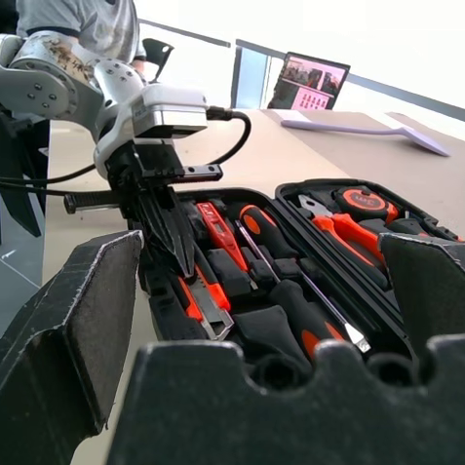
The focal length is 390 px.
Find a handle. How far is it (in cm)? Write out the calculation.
Pixel: (256, 221)
Edge pixels: (256, 242), (277, 226)
Apparent size = √((277 − 256)² + (242 − 226)²) = 26 px
Real size ≈ 2.4 cm
Depth = focal length × real size / apparent size = 390 × 2.4 / 26 = 36.0 cm
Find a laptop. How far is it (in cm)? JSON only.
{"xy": [311, 82], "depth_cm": 114.4}
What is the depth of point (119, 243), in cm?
8.7
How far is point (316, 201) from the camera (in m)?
0.419
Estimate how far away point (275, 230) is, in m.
0.337
